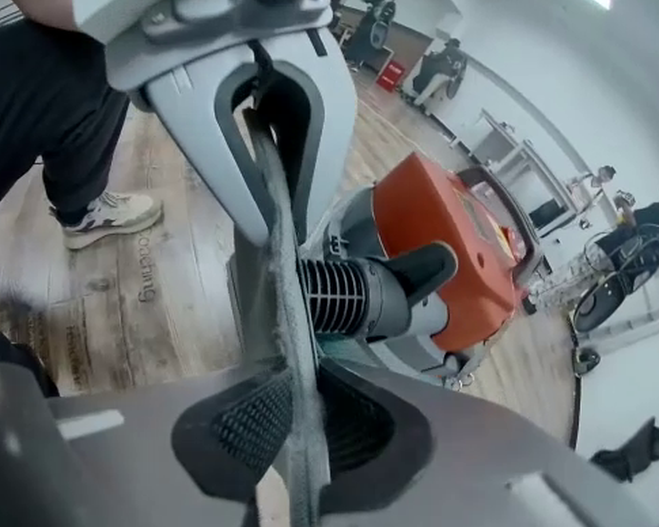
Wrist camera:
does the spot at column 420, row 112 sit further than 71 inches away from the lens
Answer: yes
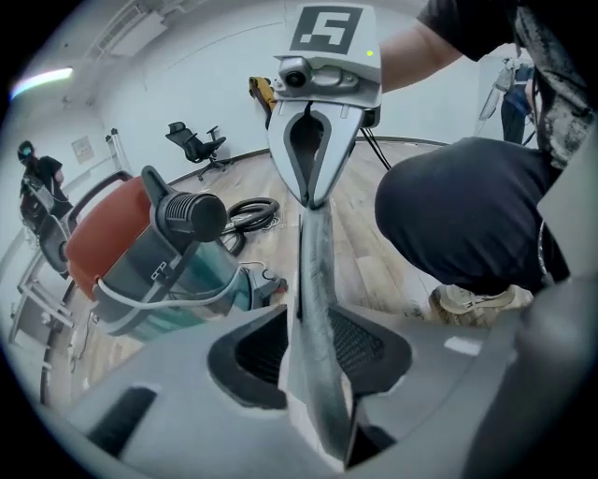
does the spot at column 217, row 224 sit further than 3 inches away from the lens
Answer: yes
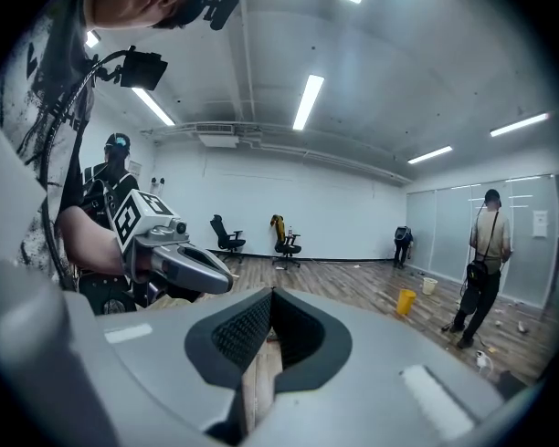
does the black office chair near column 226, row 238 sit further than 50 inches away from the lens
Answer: yes
